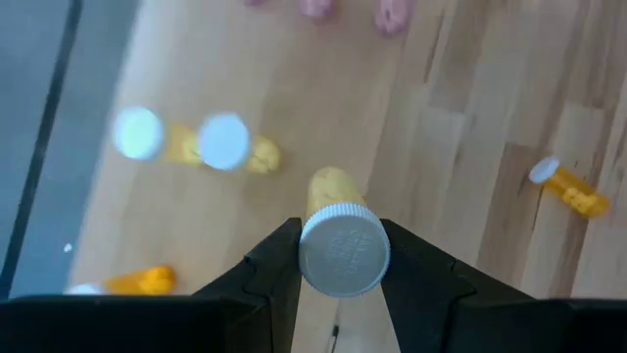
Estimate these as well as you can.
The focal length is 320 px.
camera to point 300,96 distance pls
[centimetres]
Approx. 20.5 centimetres
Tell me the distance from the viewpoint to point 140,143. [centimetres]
Approx. 15.8 centimetres
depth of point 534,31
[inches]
Approx. 12.5 inches
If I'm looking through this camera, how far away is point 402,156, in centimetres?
Approx. 33.6 centimetres
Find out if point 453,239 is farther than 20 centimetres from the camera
Yes
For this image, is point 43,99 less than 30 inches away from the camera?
No
